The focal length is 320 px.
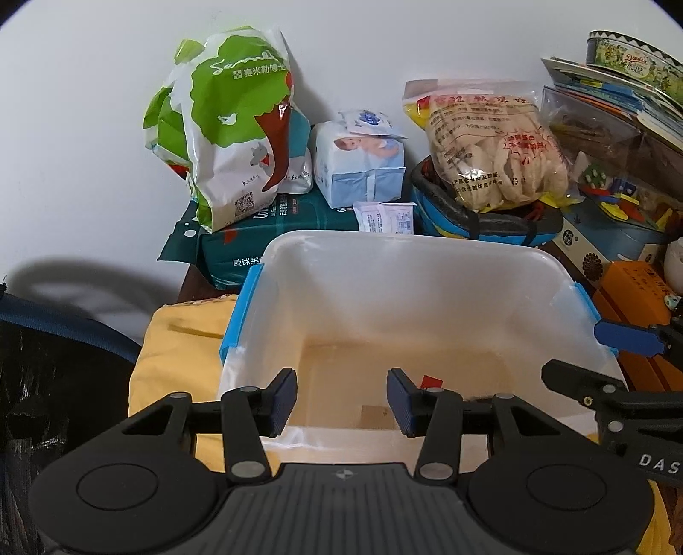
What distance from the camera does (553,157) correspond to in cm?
34.9

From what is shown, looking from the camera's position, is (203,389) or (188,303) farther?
(188,303)

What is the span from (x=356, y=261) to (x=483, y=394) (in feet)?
0.626

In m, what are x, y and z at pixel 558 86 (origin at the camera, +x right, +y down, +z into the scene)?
(0.418, -0.416, 0.397)

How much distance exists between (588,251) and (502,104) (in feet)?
1.037

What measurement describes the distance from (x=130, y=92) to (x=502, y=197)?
0.627m

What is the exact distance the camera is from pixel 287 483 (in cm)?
5.6

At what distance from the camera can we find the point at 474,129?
393 millimetres

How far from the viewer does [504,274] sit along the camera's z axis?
0.283 meters

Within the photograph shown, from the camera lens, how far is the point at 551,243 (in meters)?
0.565

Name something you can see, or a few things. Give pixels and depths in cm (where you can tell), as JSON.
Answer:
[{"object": "dark bag", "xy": [43, 376]}, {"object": "wooden block", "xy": [376, 416], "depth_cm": 28.3}, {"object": "white plastic container", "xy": [410, 273], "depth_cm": 29.0}, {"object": "tissue pack", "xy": [363, 167], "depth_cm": 37.4}]

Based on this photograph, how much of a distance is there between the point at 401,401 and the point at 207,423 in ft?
0.222

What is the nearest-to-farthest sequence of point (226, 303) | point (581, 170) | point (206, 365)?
1. point (206, 365)
2. point (226, 303)
3. point (581, 170)

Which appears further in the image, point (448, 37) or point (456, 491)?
point (448, 37)

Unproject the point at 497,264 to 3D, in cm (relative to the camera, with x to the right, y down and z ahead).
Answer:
(14.8, -3.5, 27.6)

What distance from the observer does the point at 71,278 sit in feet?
1.950

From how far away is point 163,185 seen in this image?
19.91 inches

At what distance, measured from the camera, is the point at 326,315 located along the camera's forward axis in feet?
1.064
